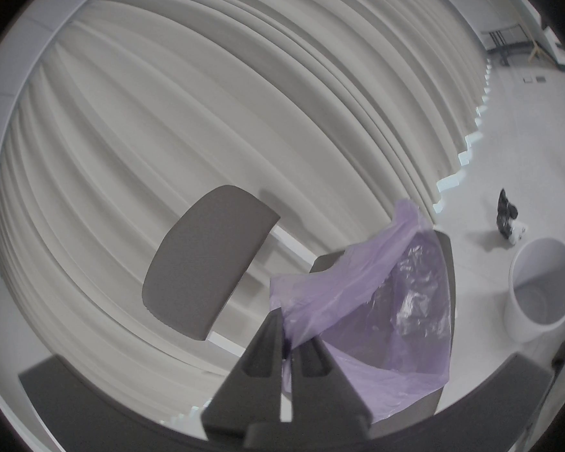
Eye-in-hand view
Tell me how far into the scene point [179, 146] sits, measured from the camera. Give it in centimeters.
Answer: ~50.2 centimeters
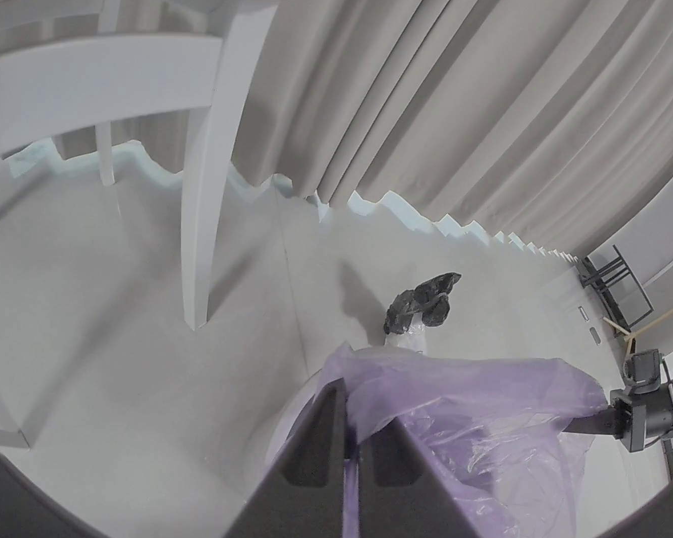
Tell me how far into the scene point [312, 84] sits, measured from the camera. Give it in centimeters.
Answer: ~47.2 centimeters
